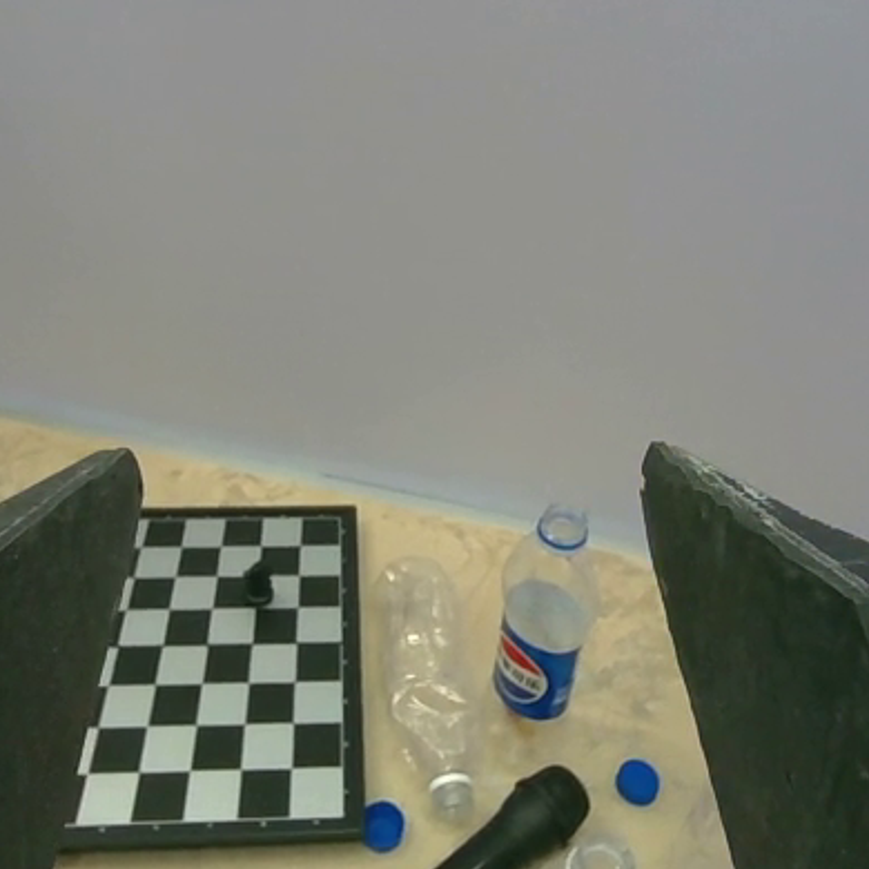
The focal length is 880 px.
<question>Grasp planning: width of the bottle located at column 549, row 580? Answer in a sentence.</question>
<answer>It's about 57 millimetres across.</answer>
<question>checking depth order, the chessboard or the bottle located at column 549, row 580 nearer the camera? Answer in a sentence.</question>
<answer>The bottle is in front.</answer>
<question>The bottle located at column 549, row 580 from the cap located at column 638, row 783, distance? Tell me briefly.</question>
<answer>~199 millimetres</answer>
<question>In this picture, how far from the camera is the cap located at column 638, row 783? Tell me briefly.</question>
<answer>Approximately 627 millimetres.</answer>
